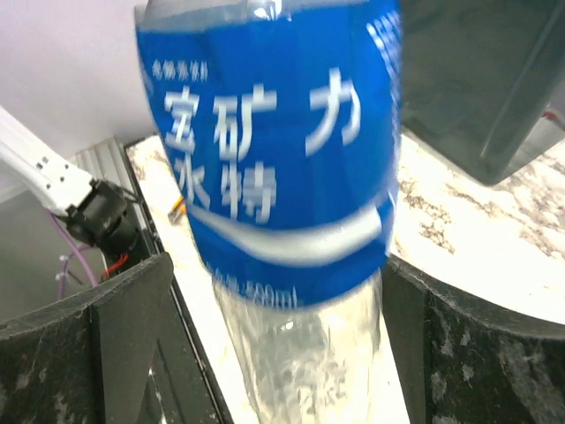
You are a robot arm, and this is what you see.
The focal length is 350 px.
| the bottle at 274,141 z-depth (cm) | 7.0 |
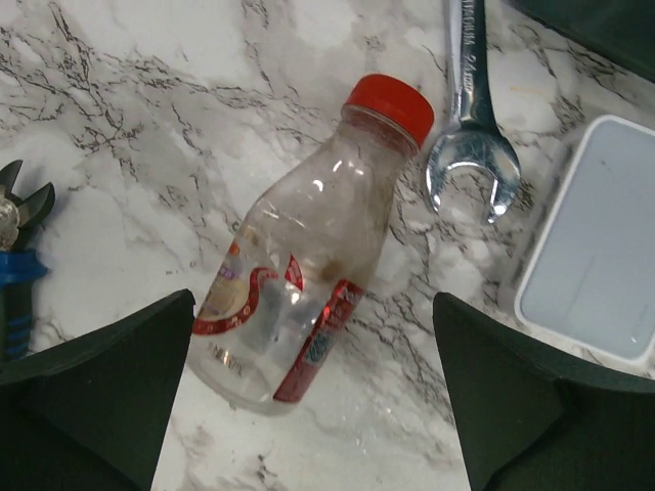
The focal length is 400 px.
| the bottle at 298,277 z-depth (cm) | 16.7 |
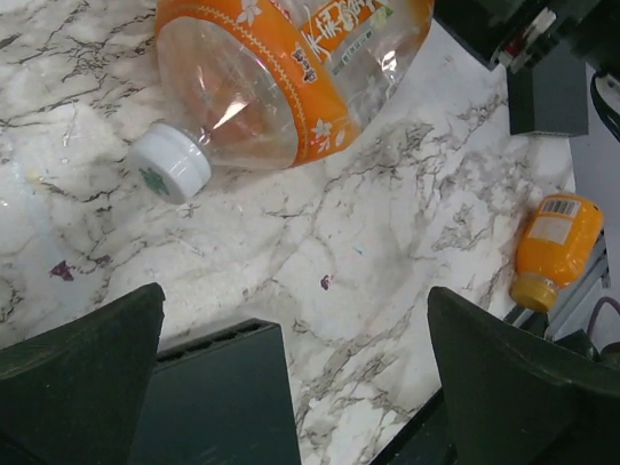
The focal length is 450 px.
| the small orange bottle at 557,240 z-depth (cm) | 43.2 |
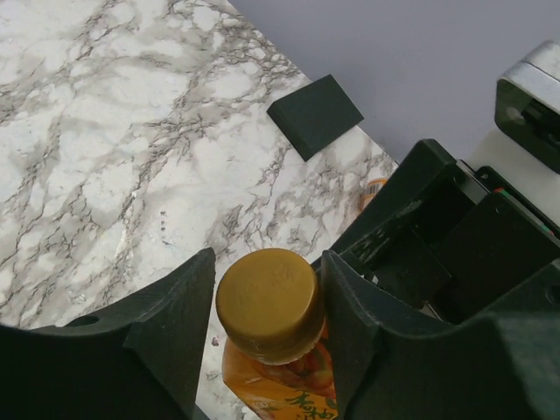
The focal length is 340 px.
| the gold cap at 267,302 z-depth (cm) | 12.0 |
